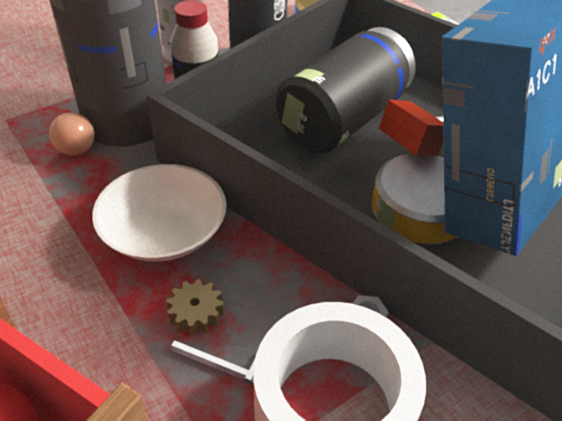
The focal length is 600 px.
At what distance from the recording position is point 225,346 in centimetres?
43.4

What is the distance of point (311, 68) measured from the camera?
1.801 feet

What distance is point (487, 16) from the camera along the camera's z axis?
39.3 centimetres

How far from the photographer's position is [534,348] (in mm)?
374

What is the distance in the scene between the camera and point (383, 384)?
408mm

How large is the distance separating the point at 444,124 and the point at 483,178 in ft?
0.152

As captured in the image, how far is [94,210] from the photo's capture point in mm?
484

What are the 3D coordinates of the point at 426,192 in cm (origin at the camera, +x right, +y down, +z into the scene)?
(12.1, -1.5, 49.7)

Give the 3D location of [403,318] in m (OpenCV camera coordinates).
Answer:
(0.092, 0.081, 0.448)

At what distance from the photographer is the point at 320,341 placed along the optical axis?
0.410 m

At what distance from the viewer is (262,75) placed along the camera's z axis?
62.4cm

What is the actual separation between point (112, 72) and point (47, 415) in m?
0.293

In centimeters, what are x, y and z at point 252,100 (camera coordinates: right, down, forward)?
(-3.0, -11.6, 63.4)

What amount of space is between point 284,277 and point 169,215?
0.385 ft

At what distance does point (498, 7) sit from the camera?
1.319 feet

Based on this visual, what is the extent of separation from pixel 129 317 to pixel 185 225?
0.316 feet
